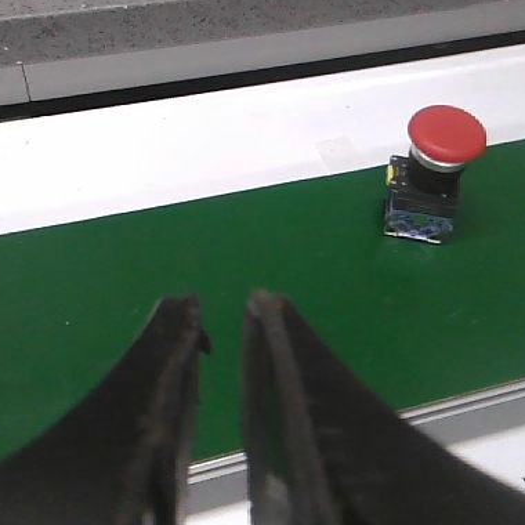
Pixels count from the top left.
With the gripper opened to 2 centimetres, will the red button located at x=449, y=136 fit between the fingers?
No

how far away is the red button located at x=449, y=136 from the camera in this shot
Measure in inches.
13.3 inches

